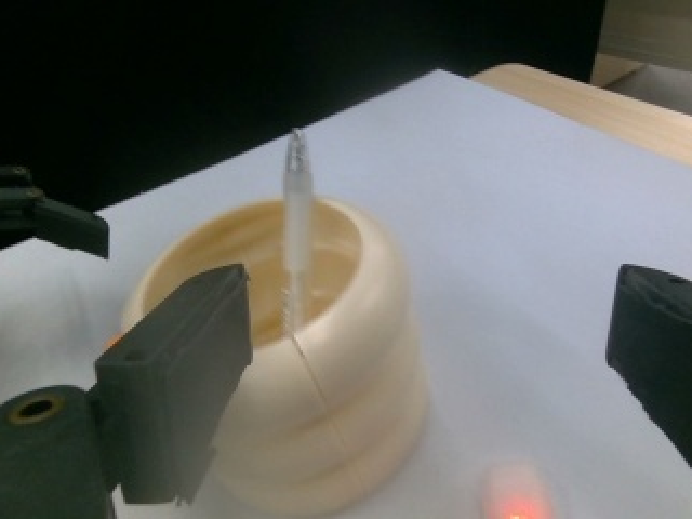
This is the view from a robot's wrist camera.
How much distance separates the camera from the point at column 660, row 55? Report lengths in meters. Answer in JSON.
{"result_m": 1.347}
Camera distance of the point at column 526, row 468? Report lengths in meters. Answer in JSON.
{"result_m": 0.188}
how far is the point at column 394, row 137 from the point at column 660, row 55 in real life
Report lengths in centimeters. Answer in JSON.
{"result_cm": 140.1}
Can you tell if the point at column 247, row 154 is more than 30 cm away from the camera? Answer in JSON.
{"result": true}
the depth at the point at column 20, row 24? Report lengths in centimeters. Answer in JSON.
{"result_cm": 66.2}
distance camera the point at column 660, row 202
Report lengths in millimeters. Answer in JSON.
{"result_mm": 282}
